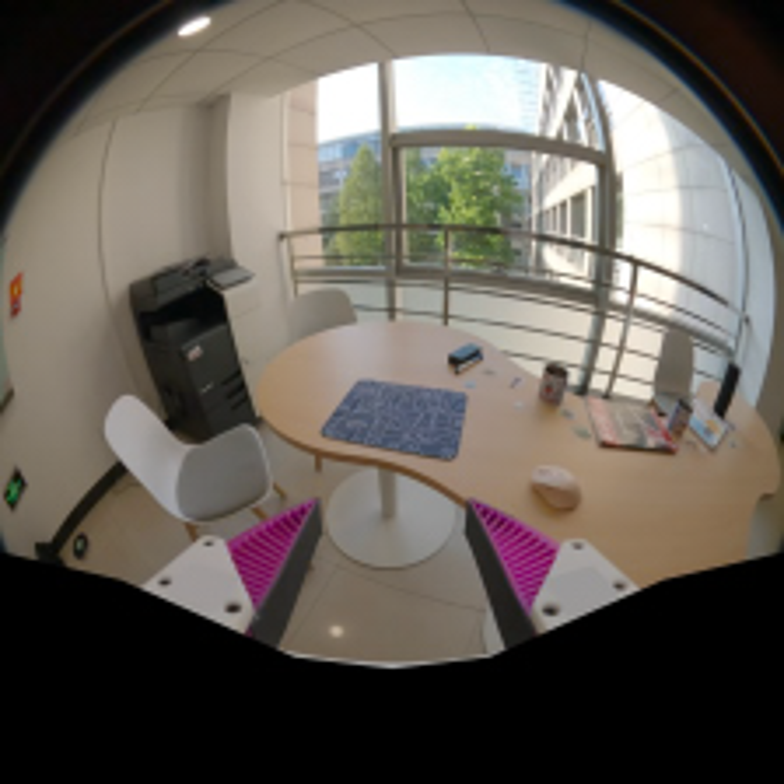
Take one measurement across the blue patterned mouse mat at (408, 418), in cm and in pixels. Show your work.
Real size ≈ 30.4 cm
Endpoints: (337, 406), (461, 427)
Size in pixels = √((461 - 337)² + (427 - 406)²) = 126 px
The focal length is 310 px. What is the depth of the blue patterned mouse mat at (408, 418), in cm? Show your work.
Depth = focal length × real size / size in pixels = 310 × 30.4 / 126 = 74.8 cm
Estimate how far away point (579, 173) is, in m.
1.304
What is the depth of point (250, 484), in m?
0.901
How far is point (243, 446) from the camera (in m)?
1.060
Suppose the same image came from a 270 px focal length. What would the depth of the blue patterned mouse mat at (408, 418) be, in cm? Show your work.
Depth = focal length × real size / size in pixels = 270 × 30.4 / 126 = 65.1 cm
